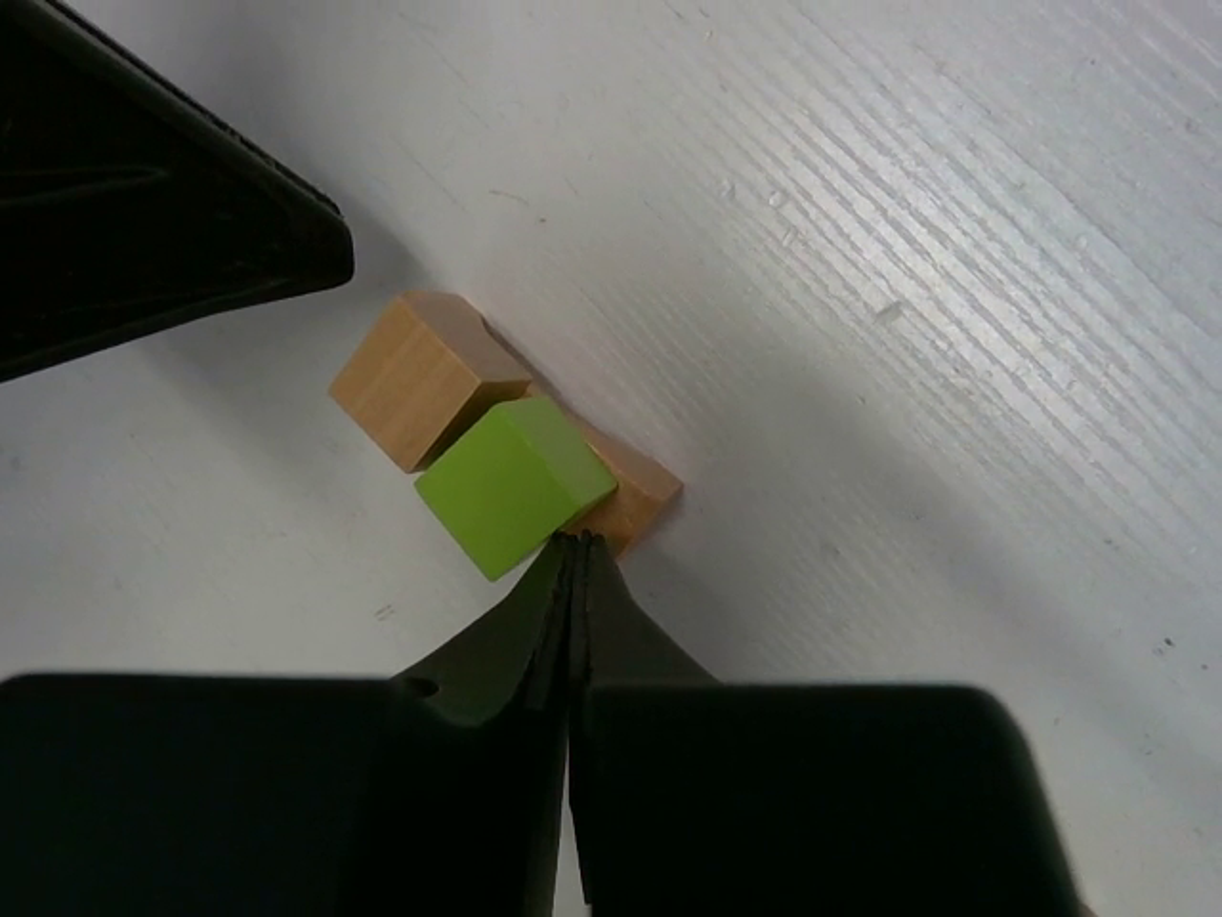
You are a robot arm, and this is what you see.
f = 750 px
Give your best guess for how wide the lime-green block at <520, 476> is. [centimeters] Probably around 3.2 centimeters.
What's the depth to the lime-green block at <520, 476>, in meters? Close to 0.138 meters.
